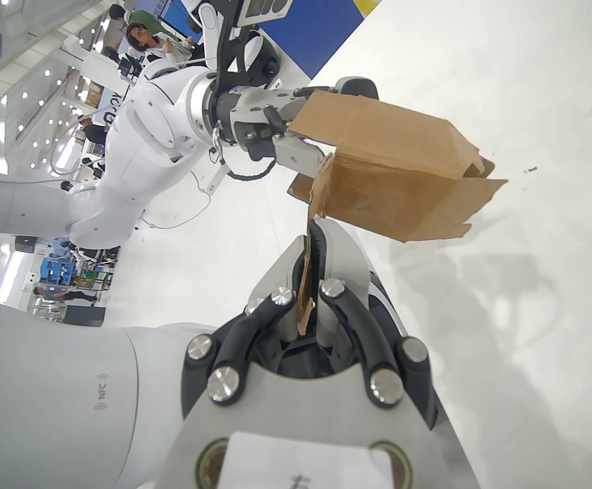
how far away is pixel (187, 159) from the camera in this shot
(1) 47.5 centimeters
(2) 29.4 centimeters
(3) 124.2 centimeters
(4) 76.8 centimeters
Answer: 2
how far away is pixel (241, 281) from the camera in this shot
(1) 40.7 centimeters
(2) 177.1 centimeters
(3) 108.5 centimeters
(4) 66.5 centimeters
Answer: 2
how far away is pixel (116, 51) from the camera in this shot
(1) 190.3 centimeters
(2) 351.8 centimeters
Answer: 2
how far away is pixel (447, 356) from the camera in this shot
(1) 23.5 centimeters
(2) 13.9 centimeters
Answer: 1
